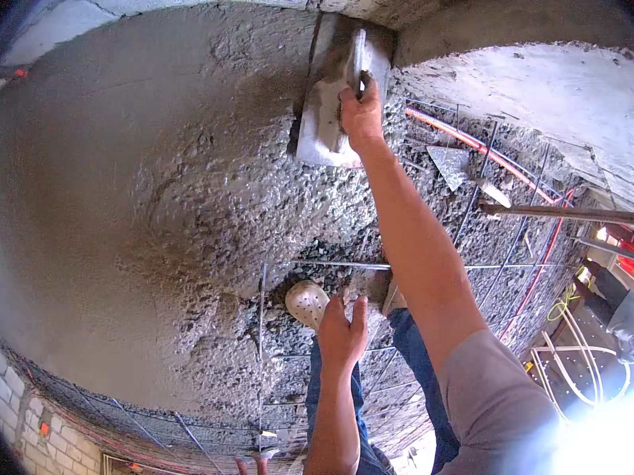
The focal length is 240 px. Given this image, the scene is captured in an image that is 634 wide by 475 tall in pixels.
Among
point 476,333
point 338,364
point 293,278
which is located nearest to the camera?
point 476,333

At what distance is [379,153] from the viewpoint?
31.5 cm

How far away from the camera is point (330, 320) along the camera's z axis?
0.37 m

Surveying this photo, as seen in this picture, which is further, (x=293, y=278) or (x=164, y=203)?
(x=293, y=278)

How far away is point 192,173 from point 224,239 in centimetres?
15.4

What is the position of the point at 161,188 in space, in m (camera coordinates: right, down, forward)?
(-0.313, -0.099, 0.410)

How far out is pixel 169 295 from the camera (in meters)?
0.51

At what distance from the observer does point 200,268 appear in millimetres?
508

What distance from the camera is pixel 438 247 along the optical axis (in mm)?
273

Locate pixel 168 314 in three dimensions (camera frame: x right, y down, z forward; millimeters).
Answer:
(-394, 200, 535)

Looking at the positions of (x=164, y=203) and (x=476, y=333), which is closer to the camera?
(x=476, y=333)

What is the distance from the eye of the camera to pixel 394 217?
1.023 feet

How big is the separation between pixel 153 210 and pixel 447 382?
56.6 centimetres

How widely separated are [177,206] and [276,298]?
39.1 centimetres

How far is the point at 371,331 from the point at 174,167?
0.81 metres

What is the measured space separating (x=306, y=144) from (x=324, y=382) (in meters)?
0.41

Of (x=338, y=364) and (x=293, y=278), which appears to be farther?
(x=293, y=278)

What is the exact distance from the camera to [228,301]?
2.033ft

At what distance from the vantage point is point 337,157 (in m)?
0.44

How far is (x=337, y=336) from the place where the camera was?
0.35 m

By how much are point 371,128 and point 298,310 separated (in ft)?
1.73

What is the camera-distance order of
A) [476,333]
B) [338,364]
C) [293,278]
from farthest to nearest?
[293,278] → [338,364] → [476,333]

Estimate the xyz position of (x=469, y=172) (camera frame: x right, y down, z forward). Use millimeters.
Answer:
(466, -204, 625)
